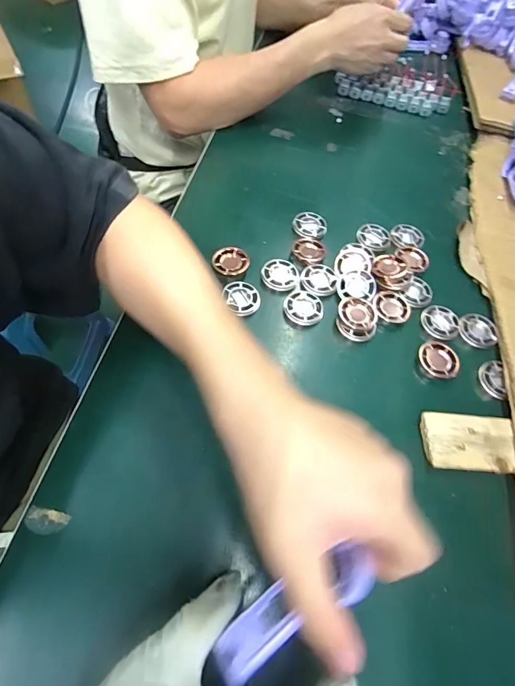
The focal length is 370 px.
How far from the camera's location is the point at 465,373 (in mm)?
381

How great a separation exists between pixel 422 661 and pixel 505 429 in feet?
0.636

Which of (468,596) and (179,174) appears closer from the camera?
(468,596)

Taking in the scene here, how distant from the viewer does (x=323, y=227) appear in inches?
17.48

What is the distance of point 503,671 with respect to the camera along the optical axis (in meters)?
0.255

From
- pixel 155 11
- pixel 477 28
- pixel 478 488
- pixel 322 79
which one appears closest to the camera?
pixel 478 488

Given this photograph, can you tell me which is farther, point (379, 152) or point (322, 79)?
point (322, 79)

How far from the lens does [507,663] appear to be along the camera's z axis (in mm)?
257

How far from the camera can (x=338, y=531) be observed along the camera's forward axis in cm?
18.3

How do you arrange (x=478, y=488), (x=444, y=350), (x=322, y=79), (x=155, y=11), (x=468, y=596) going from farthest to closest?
(x=322, y=79)
(x=155, y=11)
(x=444, y=350)
(x=478, y=488)
(x=468, y=596)

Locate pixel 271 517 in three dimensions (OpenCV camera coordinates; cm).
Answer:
(0.7, 8.8, 18.8)

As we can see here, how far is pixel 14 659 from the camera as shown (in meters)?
0.242

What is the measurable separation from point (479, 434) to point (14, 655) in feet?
1.260

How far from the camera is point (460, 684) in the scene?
25.4cm

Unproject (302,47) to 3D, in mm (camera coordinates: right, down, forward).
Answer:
(60, -399, 502)

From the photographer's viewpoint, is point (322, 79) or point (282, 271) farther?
point (322, 79)

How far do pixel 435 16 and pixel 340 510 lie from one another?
0.976 meters

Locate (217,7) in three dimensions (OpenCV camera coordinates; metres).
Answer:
(-0.056, -0.460, 0.510)

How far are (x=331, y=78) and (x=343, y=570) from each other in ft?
2.398

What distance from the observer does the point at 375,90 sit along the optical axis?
62.2 cm

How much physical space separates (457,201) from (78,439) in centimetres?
55.3

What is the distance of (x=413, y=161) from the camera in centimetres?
55.7

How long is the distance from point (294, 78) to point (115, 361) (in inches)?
18.30
